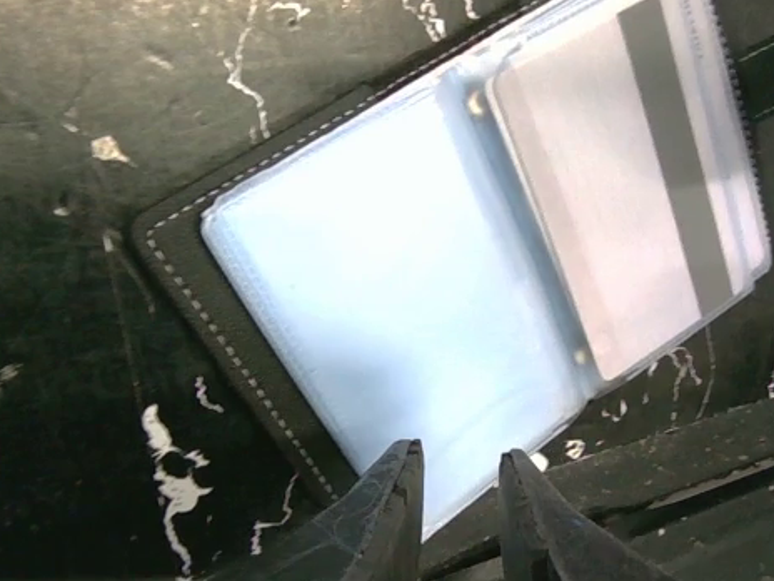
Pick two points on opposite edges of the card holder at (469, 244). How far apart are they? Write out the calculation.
True size ≈ 10.0 cm
Edge pixels: (440, 48), (659, 353)
Apparent size = sqrt((659 - 440)^2 + (353 - 48)^2) = 375 px
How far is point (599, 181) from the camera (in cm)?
17.9
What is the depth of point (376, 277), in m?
0.160
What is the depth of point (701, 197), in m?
0.195
